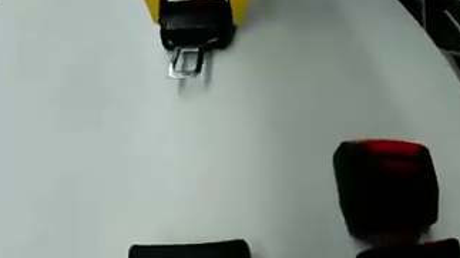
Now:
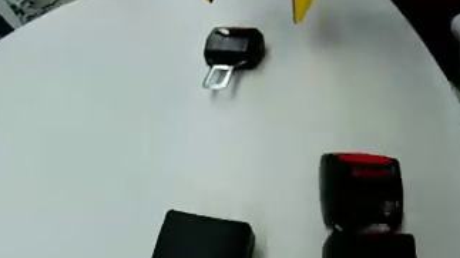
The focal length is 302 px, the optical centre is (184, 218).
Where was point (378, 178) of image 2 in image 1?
[410, 170]
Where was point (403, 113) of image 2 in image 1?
[404, 81]
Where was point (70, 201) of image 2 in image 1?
[9, 229]
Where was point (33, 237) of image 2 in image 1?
out of view
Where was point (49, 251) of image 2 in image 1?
out of view
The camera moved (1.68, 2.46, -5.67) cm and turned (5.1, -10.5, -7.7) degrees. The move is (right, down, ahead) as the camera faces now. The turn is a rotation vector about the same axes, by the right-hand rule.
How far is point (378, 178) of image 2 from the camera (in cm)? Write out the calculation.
In image 1: (410, 170)
Lens distortion: too large to triangulate
Depth ≈ 14.7 cm
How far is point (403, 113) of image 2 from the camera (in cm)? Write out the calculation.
In image 1: (404, 81)
Lens distortion: too large to triangulate
Depth ≈ 19.1 cm
